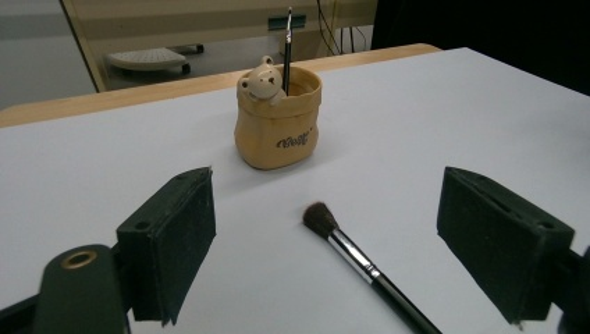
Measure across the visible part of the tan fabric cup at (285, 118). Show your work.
Real size ~ 7.1 cm
Opposite edges: (238, 115), (314, 121)
Size in the image = sqrt((314 - 238)**2 + (121 - 115)**2) = 76 px
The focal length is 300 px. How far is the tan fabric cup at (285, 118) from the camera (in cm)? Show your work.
Depth = focal length * real size / size in the image = 300 * 7.1 / 76 = 28.0 cm
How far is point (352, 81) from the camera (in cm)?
47.1
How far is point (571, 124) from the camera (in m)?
0.408
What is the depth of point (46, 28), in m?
1.058
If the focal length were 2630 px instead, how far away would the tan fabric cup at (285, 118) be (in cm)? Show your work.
Depth = focal length * real size / size in the image = 2630 * 7.1 / 76 = 245.7 cm
